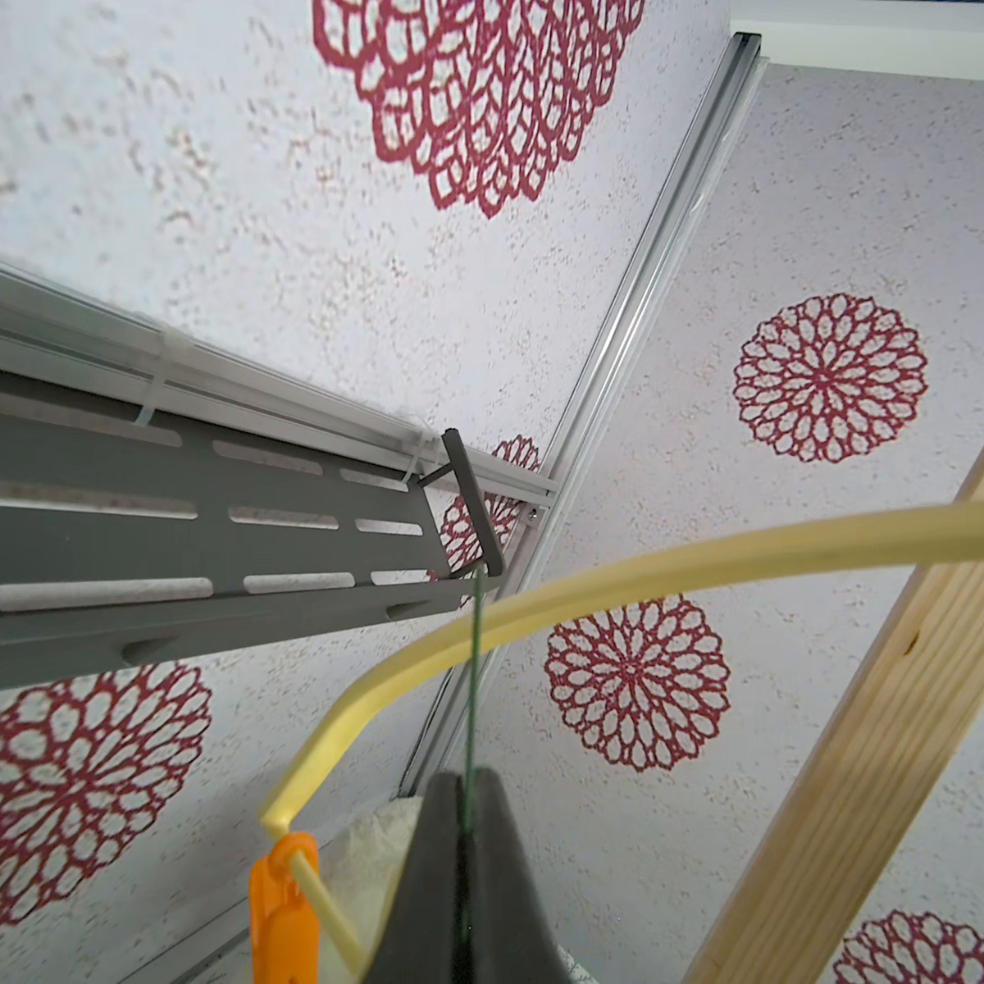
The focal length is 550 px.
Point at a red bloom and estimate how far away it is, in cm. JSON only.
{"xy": [829, 374], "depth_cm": 57.6}
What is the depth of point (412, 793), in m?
0.70
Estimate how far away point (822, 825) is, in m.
0.28
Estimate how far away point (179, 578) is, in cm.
21.6
